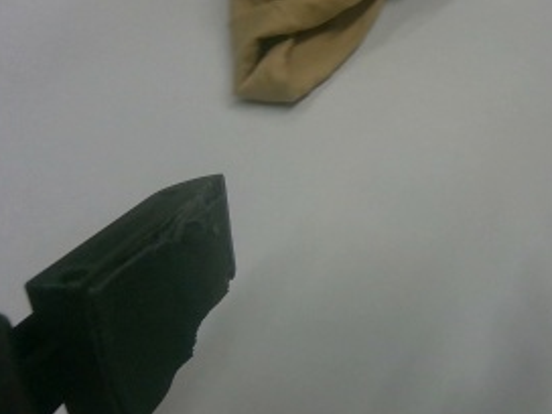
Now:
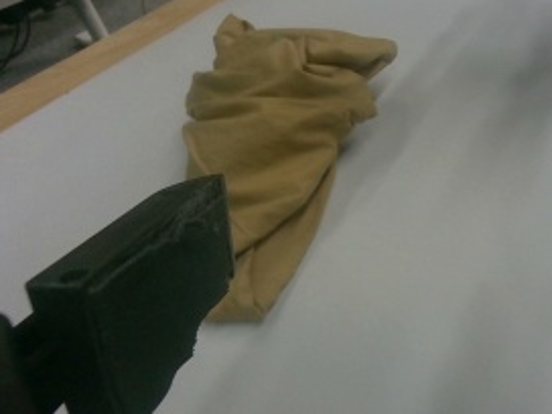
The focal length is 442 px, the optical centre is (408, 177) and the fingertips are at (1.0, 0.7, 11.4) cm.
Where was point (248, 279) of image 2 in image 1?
[284, 63]
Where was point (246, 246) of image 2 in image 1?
[286, 33]
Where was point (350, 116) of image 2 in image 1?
out of view
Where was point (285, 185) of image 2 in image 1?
out of view
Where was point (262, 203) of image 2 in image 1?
out of view
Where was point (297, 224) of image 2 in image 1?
[340, 32]
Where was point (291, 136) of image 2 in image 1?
out of view
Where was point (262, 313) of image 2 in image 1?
[294, 98]
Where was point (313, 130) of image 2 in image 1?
out of view
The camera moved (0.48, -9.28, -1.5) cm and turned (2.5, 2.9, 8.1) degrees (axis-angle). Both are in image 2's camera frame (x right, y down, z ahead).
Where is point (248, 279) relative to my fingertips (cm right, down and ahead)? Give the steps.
Match in image 1: (284, 63)
Lens distortion: small
Without the rotation = (284, 63) rotated by (-2.5, -2.9, -8.1) degrees = (247, 102)
Shift in y = 102 - 279 = -177 px
Pixels from centre = 102 - 177 = -75 px
Depth = (focal length * move down - pixels from centre * move ahead) / shift = (442 * (-9.28) - (-75) * (-1.5)) / (-177) = (-4101.76 - 112.5) / (-177) = -4214.26 / (-177) = 23.8 cm
Right of the camera = (x - centre x) * depth / focal length = (248 - 408) * 23.8 / 442 = -8.6 cm
Down from the camera = (y - centre y) * depth / focal length = (279 - 177) * 23.8 / 442 = 5.5 cm
Offset = (right, down, depth) - fingertips = (-8.6, 5.5, 23.8) - (1.0, 0.7, 11.4) = (-9.6, 4.8, 12.4) cm
Is that point where the fingertips would close? no
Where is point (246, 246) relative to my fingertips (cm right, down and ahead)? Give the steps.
Match in image 1: (286, 33)
Lens distortion: small
Without the rotation = (286, 33) rotated by (-2.5, -2.9, -8.1) degrees = (245, 72)
Shift in y = 72 - 246 = -174 px
Pixels from centre = 72 - 177 = -105 px
Depth = (focal length * move down - pixels from centre * move ahead) / shift = (442 * (-9.28) - (-105) * (-1.5)) / (-174) = (-4101.76 - 157.5) / (-174) = -4259.26 / (-174) = 24.5 cm
Right of the camera = (x - centre x) * depth / focal length = (246 - 408) * 24.5 / 442 = -9.0 cm
Down from the camera = (y - centre y) * depth / focal length = (246 - 177) * 24.5 / 442 = 3.8 cm
Offset = (right, down, depth) - fingertips = (-9.0, 3.8, 24.5) - (1.0, 0.7, 11.4) = (-10.0, 3.1, 13.1) cm
Is that point where the fingertips would close? no
